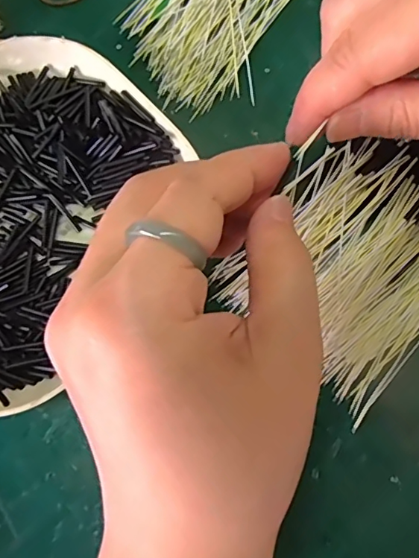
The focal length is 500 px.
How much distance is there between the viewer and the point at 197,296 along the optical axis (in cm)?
12.1

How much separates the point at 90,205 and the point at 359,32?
142 millimetres

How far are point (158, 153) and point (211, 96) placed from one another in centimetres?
4.1

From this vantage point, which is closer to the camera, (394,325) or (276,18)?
(394,325)

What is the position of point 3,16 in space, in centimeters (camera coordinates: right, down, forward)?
(-10.1, -13.0, 24.8)

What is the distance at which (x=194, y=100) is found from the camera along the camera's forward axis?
0.761 feet

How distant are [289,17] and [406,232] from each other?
0.124 meters

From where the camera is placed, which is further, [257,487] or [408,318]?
[408,318]

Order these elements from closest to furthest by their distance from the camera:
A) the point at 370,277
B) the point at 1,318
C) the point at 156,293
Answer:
1. the point at 156,293
2. the point at 370,277
3. the point at 1,318

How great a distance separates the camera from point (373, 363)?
0.202m

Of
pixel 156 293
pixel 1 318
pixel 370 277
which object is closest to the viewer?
pixel 156 293

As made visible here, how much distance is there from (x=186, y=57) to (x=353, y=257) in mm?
123

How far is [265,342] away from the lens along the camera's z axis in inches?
5.17

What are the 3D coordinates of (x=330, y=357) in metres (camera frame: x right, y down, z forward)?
(0.049, 0.031, 0.201)

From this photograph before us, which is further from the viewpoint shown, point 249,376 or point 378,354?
point 378,354

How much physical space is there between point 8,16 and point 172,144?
4.45 inches

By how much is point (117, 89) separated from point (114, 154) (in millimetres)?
31

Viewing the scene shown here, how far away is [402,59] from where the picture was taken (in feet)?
0.403

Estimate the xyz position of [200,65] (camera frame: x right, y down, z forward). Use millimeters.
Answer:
(-4, -102, 230)

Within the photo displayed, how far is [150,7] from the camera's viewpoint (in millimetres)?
234

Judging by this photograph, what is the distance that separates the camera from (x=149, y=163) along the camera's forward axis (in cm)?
21.9

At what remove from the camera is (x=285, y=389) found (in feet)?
0.432

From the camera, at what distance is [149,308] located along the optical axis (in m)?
0.112
